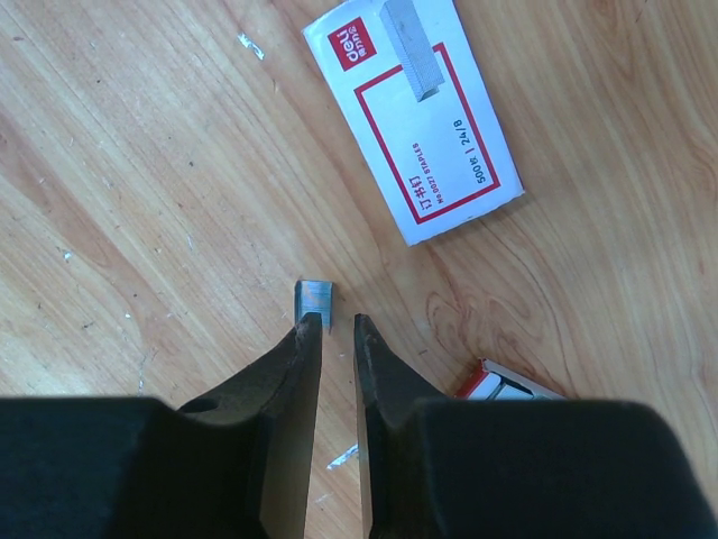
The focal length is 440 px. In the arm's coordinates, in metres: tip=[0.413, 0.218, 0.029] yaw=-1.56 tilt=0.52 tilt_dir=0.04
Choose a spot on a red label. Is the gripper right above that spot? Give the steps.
Red label: pixel (352, 44)
Going straight down, the gripper lands at: (338, 310)
Offset right in the picture ~ 0.006 m
Offset up in the picture ~ 0.086 m
Picture right, in the arm's axes = (cos(yaw), sin(yaw)) = (cos(-1.56), sin(-1.56)) = (0.011, -1.000)
Picture up, in the arm's axes = (-sin(yaw), cos(yaw)) = (1.000, 0.011)
Move = offset right * picture right + offset up * picture up = 0.006 * (0.011, -1.000) + 0.086 * (1.000, 0.011) = (0.086, -0.005) m
Target = tip + move = (0.413, 0.218) + (0.086, -0.005) = (0.499, 0.213) m
Distance to move = sqrt(0.086**2 + (-0.005)**2) = 0.086 m
Lined up (within 0.02 m)? 0.086 >= 0.02, so no
